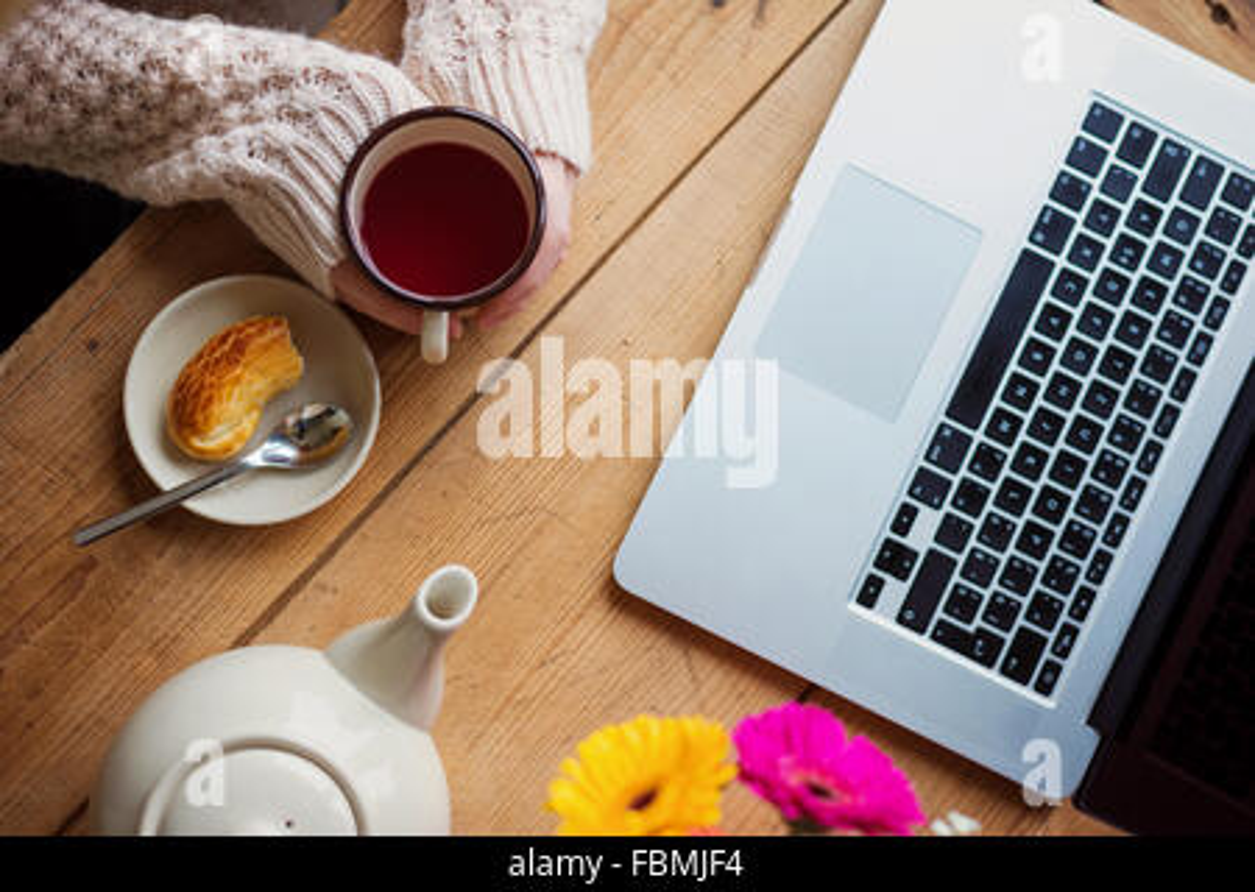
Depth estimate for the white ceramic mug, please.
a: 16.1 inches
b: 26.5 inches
b: 26.5 inches
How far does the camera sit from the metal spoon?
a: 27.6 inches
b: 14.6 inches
a: 27.6 inches
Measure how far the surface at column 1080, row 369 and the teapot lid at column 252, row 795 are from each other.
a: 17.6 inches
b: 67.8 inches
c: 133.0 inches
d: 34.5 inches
a: 17.6 inches
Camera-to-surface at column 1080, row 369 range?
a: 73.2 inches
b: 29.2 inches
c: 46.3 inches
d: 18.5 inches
b: 29.2 inches
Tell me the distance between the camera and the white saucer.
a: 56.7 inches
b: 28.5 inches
b: 28.5 inches
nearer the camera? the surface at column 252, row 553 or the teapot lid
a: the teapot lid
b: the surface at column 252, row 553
a: the teapot lid
